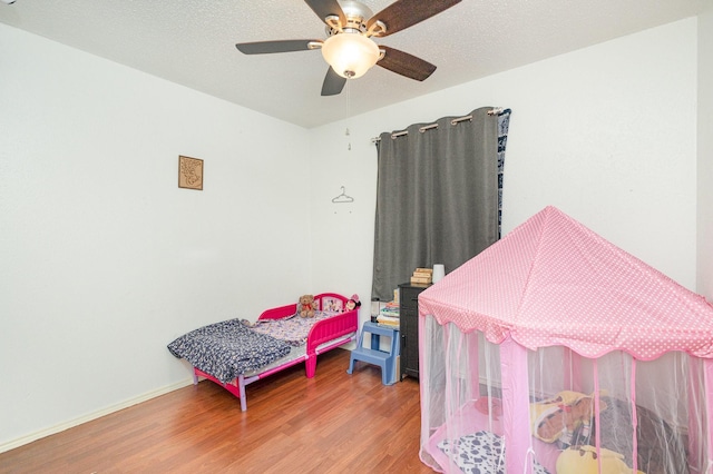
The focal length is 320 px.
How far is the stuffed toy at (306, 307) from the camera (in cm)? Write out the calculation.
Edge pixels: (307, 294), (306, 317)
Real size ≈ 29.5 cm
Size in pixels = √((307 - 306)² + (317 - 294)²) = 23 px
Depth = focal length × real size / size in pixels = 320 × 29.5 / 23 = 410.4 cm
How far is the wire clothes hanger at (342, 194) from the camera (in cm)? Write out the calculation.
Edge pixels: (331, 199), (354, 199)
Real size ≈ 29.2 cm
Size in pixels = 354 - 331 = 23 px
Depth = focal length × real size / size in pixels = 320 × 29.2 / 23 = 406.3 cm
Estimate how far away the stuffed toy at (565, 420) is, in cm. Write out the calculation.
Edge pixels: (531, 427), (594, 401)
Real size ≈ 34.2 cm
Size in pixels = √((594 - 531)² + (427 - 401)²) = 68 px
Depth = focal length × real size / size in pixels = 320 × 34.2 / 68 = 160.9 cm
